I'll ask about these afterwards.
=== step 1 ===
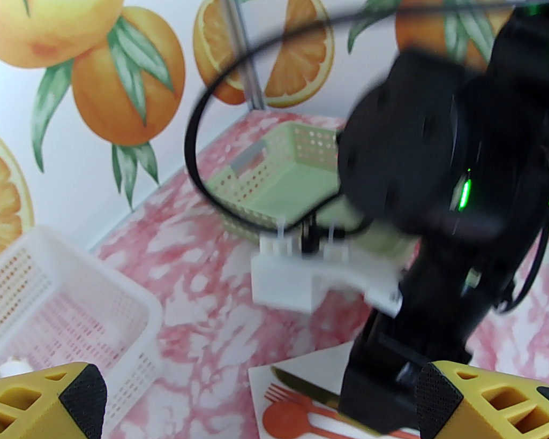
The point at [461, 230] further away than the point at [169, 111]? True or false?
False
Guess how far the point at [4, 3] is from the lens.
0.336 m
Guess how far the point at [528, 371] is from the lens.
0.286 m
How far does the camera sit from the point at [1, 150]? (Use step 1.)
0.417 m
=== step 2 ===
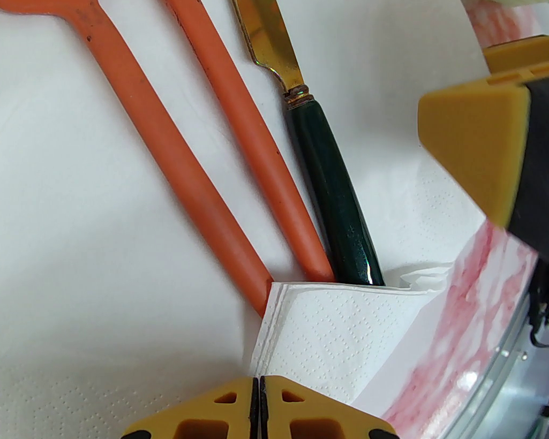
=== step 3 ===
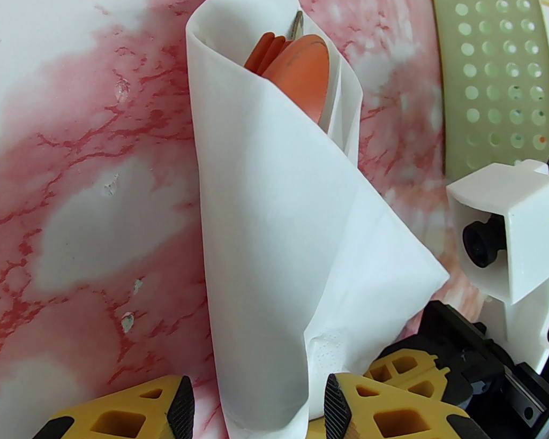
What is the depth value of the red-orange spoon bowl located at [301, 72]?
0.076 m
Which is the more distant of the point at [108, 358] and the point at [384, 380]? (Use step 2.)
The point at [384, 380]
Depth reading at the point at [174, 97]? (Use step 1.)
0.694 m
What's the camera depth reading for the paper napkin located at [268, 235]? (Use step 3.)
0.071 m
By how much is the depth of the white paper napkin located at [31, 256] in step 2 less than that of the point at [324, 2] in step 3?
0.054 m
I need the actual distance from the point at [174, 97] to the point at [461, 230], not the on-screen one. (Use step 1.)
0.683 m
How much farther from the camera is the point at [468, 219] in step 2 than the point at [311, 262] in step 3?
0.083 m
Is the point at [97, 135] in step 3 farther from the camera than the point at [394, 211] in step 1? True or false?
False
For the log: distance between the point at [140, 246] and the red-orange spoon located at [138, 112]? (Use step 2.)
0.029 m
